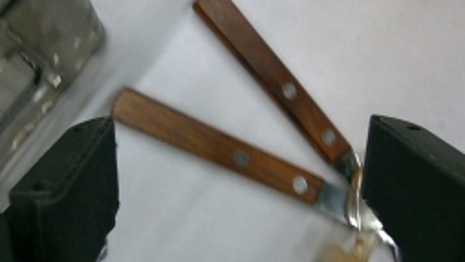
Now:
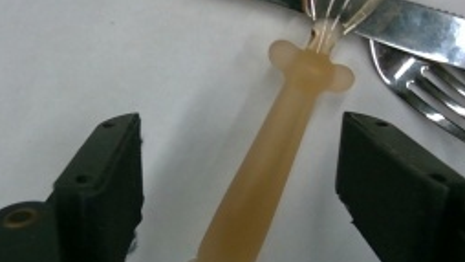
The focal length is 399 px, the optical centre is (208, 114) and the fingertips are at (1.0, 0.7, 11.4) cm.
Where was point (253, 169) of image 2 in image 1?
out of view
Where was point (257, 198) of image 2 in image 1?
out of view
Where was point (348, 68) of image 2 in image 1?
out of view
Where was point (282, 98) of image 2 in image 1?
out of view
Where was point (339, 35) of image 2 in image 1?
[375, 245]
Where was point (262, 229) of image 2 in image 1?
out of view
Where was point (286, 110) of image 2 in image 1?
out of view
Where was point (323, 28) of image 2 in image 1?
[364, 239]
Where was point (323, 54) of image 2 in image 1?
[363, 260]
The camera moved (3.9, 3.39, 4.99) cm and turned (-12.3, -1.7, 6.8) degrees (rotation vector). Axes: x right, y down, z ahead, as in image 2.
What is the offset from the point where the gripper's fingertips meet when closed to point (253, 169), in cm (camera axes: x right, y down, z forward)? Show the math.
Match in image 1: out of view, so can't triangulate
Estimated depth ≈ 12.3 cm
Right of the camera = (x - centre x) · depth / focal length = (253 - 208) · 12.3 / 399 = 1.4 cm
Down from the camera = (y - centre y) · depth / focal length = (169 - 114) · 12.3 / 399 = 1.7 cm
From the fingertips = (right, down, depth) - fingertips = (1.4, 1.7, 12.3) - (1.0, 0.7, 11.4) = (0.4, 1.0, 0.9) cm
Is that point where the fingertips would close? maybe
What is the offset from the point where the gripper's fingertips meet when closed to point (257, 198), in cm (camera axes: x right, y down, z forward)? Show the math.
Match in image 1: out of view, so can't triangulate
Estimated depth ≈ 12.3 cm
Right of the camera = (x - centre x) · depth / focal length = (257 - 208) · 12.3 / 399 = 1.5 cm
Down from the camera = (y - centre y) · depth / focal length = (198 - 114) · 12.3 / 399 = 2.6 cm
From the fingertips = (right, down, depth) - fingertips = (1.5, 2.6, 12.3) - (1.0, 0.7, 11.4) = (0.5, 1.9, 0.9) cm
Is that point where the fingertips would close? no
